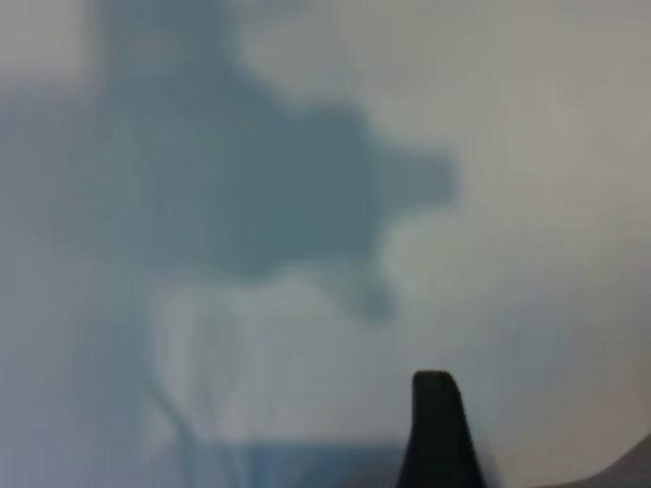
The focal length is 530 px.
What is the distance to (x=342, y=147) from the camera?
0.813ft

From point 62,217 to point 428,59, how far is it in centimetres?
18.4

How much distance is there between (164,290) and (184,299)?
0.010m

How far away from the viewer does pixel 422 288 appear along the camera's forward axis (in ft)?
0.821

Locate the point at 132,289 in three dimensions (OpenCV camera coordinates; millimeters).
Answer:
(-92, 27, 243)

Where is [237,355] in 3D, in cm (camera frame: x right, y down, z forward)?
(-4.4, 5.8, 24.5)

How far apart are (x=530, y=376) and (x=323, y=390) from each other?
0.324 feet

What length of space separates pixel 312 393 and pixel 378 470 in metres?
0.048

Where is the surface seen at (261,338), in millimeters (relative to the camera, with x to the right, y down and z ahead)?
(-33, 50, 246)

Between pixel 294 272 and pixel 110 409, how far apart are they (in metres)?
0.104

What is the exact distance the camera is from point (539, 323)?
25.3cm

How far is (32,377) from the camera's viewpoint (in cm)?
24.0

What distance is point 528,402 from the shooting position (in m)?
0.252

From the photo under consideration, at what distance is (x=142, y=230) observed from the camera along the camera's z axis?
0.243 m

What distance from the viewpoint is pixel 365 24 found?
247 millimetres

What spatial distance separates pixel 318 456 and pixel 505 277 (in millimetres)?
122

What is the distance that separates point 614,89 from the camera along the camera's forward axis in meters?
0.256

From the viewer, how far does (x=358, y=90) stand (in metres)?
0.248
